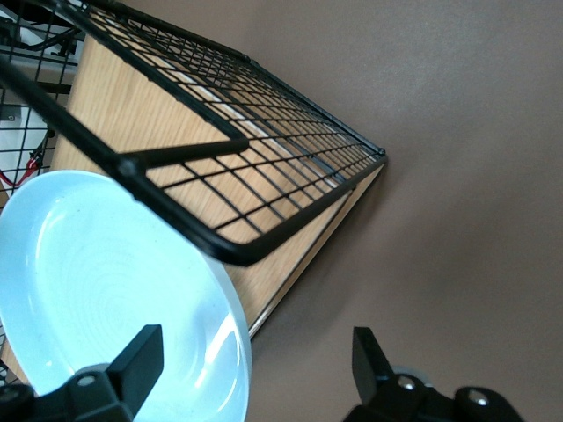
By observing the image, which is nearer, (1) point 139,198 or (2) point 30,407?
(1) point 139,198

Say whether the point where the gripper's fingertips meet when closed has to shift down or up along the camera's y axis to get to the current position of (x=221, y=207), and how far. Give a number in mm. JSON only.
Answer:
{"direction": "up", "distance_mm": 62}

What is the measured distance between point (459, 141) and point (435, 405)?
8.48 inches

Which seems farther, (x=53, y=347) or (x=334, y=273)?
(x=334, y=273)

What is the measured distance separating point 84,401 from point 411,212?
256 mm

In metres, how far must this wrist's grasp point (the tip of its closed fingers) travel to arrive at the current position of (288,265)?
0.038

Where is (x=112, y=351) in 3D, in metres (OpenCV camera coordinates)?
(-0.109, 0.088, 0.214)

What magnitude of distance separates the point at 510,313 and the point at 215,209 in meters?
0.257

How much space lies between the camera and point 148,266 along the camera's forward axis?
0.184 meters

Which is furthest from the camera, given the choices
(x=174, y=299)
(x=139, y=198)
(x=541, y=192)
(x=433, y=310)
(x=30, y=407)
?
(x=433, y=310)

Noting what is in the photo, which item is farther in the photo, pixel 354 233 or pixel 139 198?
pixel 354 233

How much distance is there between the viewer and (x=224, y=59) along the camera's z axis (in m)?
0.261

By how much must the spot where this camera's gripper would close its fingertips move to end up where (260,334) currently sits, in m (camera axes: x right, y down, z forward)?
(-0.014, 0.075, 0.211)

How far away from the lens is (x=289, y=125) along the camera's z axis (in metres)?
0.178

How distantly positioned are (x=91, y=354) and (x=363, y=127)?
0.263 m

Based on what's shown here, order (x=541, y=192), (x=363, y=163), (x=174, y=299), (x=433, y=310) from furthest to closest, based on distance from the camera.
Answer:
1. (x=433, y=310)
2. (x=541, y=192)
3. (x=363, y=163)
4. (x=174, y=299)

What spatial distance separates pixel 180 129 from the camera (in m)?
0.162

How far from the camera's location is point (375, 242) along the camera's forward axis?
30.3cm

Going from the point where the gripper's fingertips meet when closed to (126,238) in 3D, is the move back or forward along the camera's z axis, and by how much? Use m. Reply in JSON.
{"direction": "forward", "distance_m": 0.021}

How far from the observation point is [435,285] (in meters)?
0.291

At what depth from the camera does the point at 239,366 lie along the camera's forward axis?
169mm

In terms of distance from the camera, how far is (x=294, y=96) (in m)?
0.293

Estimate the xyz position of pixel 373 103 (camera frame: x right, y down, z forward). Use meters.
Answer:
(0.074, -0.090, 0.279)

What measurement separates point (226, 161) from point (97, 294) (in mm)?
130

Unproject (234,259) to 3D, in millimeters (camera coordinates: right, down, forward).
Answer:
(-9, 9, 63)

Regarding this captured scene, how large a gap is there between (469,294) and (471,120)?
5.58 inches

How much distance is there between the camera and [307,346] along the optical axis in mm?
355
